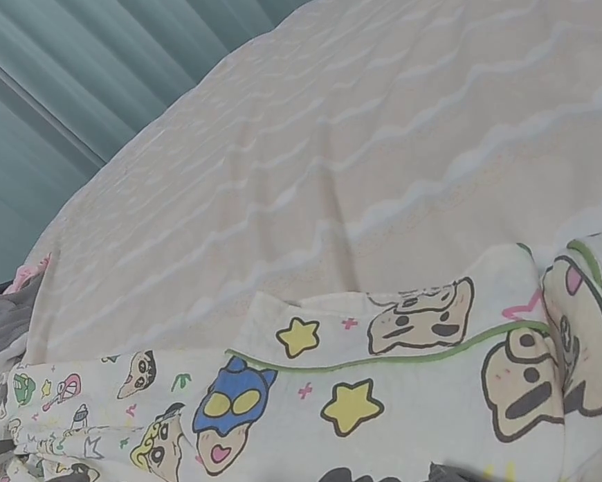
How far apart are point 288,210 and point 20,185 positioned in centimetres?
187.4

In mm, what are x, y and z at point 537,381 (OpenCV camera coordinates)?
(71, 38, 91)

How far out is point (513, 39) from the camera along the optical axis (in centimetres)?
26.5

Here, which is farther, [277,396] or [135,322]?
[135,322]

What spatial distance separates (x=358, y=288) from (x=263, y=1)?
4.727 feet

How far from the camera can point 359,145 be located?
0.28 metres

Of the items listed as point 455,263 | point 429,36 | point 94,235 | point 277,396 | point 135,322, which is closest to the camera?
point 277,396

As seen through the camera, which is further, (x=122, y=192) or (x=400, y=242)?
(x=122, y=192)

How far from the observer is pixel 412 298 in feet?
0.54

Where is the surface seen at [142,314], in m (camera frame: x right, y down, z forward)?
(-0.148, 0.066, 0.309)

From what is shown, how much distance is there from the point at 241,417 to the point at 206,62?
151.3cm

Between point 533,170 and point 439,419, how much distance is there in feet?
0.48

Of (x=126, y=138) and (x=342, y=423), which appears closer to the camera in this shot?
(x=342, y=423)

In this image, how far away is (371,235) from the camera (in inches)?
8.47

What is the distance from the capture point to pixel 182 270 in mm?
317

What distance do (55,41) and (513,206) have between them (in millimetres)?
1683

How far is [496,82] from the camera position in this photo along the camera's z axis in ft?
0.79

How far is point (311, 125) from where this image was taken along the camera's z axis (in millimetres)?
366

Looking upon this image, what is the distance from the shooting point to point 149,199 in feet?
1.80

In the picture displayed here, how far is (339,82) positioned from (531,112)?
0.25m

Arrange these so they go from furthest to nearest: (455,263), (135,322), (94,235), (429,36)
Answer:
(94,235), (429,36), (135,322), (455,263)

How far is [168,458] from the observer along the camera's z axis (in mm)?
146

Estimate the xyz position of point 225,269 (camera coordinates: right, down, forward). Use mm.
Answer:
(-59, 22, 277)
